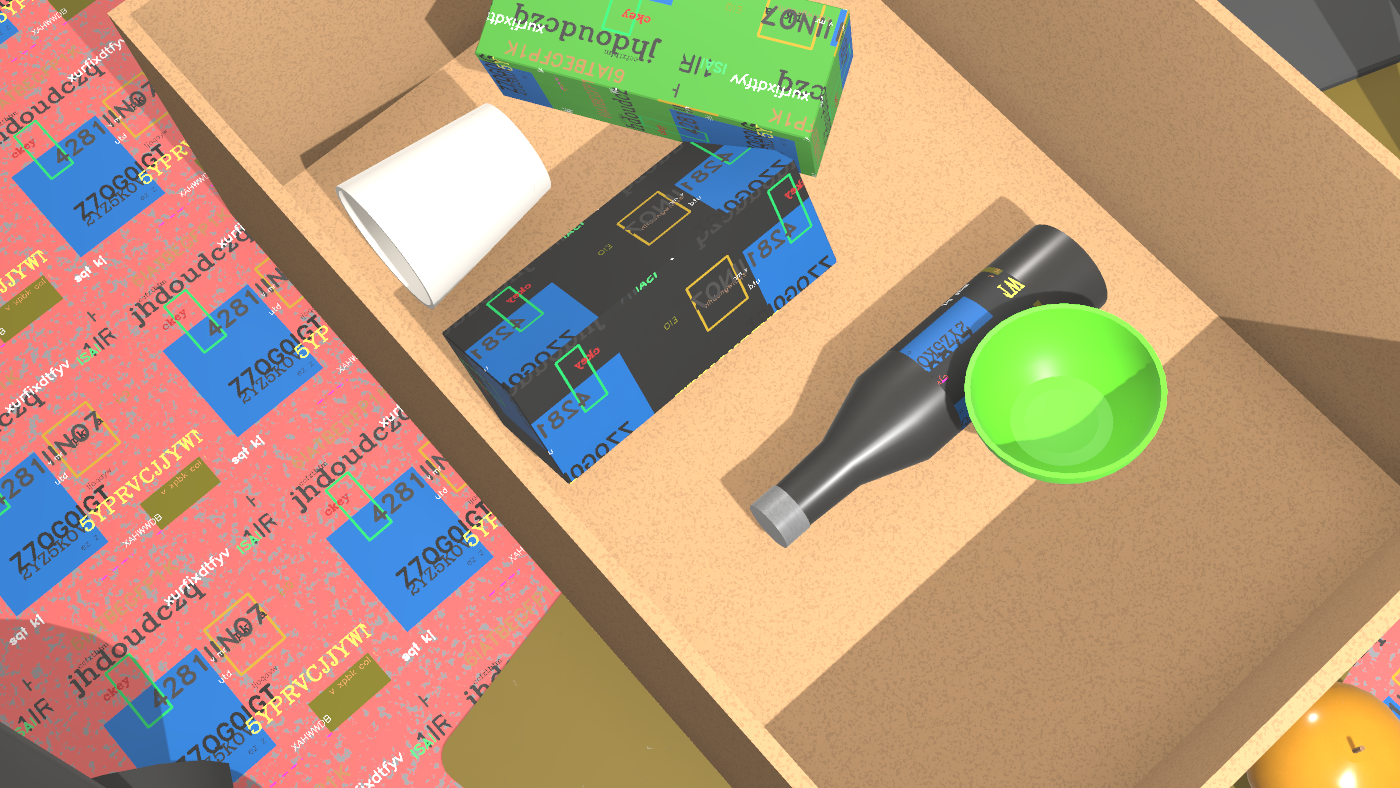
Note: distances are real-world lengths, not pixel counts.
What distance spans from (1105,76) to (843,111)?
178 millimetres

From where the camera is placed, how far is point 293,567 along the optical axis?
93.5 cm

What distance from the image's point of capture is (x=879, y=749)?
35.26 inches

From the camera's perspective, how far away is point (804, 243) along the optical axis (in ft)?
3.039

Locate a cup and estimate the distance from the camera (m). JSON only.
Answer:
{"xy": [446, 200], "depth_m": 0.919}

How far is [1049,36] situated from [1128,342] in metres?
0.176

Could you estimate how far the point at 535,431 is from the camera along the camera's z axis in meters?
0.875

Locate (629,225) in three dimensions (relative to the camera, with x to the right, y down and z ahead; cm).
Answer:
(-3.8, -9.2, 91.0)

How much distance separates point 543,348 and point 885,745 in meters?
0.280

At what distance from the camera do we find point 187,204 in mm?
1010

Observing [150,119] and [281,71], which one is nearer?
[281,71]

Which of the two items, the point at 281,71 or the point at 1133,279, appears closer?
the point at 281,71

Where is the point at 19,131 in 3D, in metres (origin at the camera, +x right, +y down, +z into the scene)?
(-0.417, -0.161, 1.027)

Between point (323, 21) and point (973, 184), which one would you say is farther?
point (973, 184)

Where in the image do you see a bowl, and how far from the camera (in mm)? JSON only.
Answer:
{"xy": [1065, 393], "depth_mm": 913}

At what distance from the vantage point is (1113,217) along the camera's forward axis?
0.999 metres

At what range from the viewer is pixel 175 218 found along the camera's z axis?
100.7 centimetres

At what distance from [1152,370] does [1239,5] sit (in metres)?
0.296

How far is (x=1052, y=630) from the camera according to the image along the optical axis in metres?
0.917
